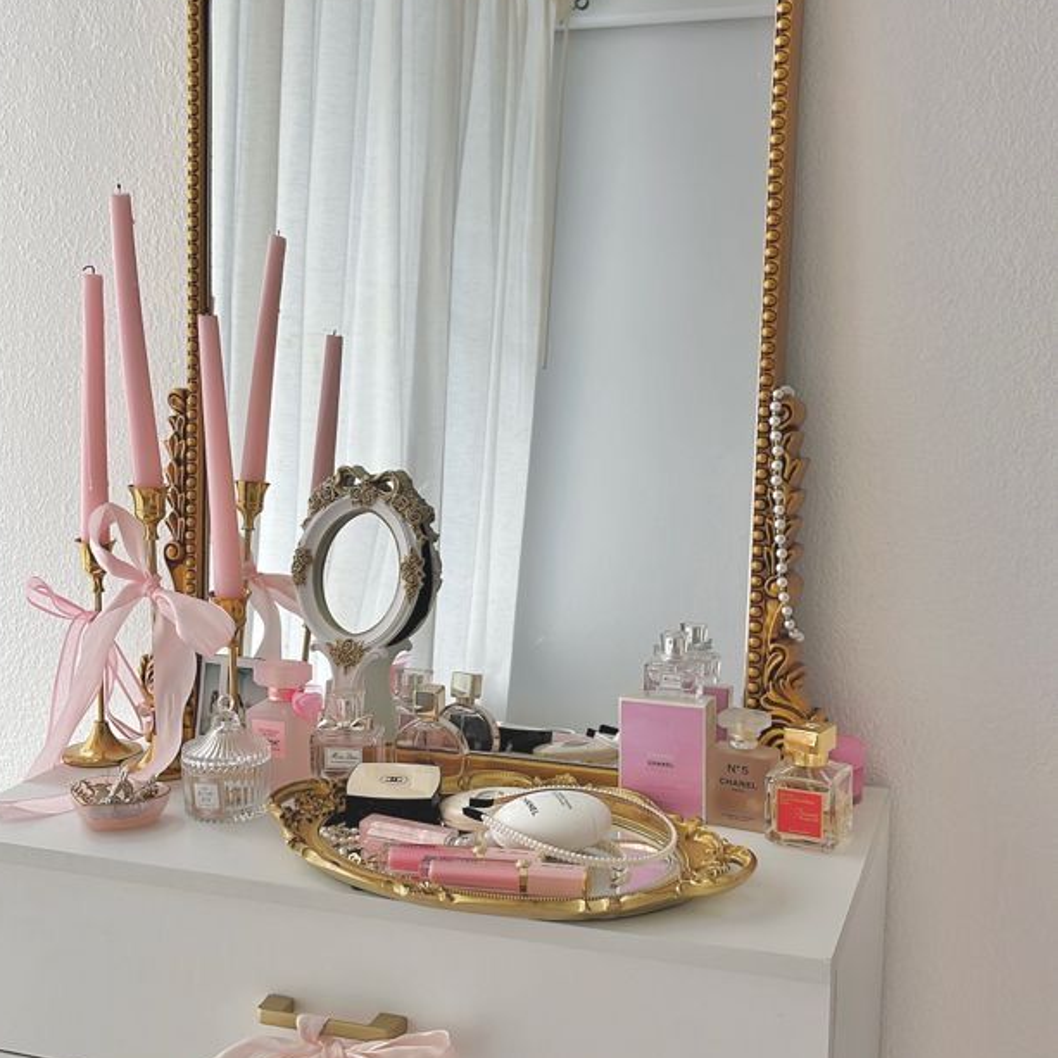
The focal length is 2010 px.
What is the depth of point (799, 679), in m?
1.641
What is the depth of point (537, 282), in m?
1.676
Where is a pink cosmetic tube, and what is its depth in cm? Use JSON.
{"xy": [491, 872], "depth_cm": 142.1}
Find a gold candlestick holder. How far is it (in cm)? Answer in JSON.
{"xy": [151, 525], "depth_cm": 171.2}
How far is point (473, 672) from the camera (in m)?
1.729
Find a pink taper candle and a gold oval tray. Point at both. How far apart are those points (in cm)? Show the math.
Pink taper candle: at (133, 349), depth ≈ 167.0 cm
Gold oval tray: at (623, 806), depth ≈ 156.8 cm
Difference in the image plane ≈ 54.2 cm
Depth difference = 167.0 - 156.8 = 10.2 cm
Straight-line distance = √(difference in the image plane² + depth difference²) = √(54.2² + 10.2²) = 55.2 cm
